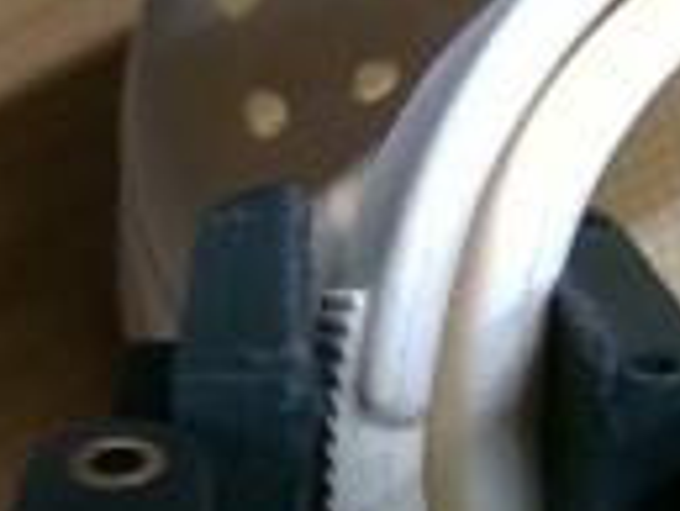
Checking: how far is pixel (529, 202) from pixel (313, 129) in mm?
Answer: Roughly 55 millimeters in a straight line.
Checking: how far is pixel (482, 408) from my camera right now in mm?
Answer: Somewhere near 85 millimeters.
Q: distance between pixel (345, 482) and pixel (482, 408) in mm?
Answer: Best guess: 11 millimeters.
